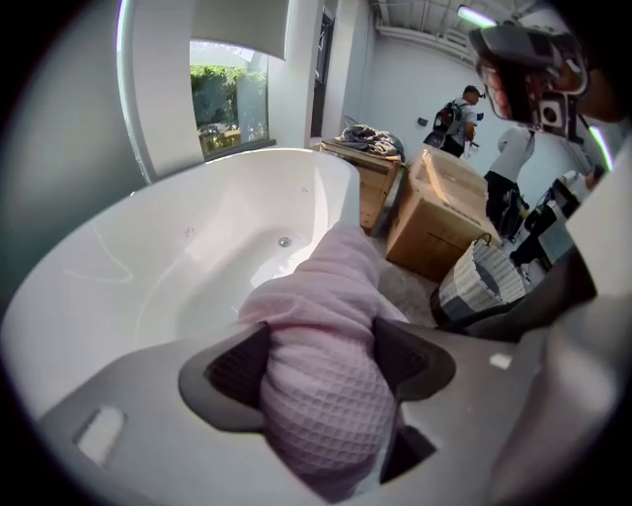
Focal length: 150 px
Looking through the camera, the point at x=390, y=130 is about 2.15 metres away.
Looking through the camera, the point at x=393, y=127 is about 2.09 metres away.
Looking through the camera, the point at x=427, y=175 is about 0.74 metres away.
Looking through the camera, the point at x=186, y=301 is about 0.48 metres away.
Looking through the camera, the point at x=430, y=309 is about 0.63 metres away.
Looking through the camera, the point at x=297, y=231 is about 0.80 metres away.
As the crow flies, the point at x=186, y=301 to the point at x=430, y=309 is 1.13 metres.
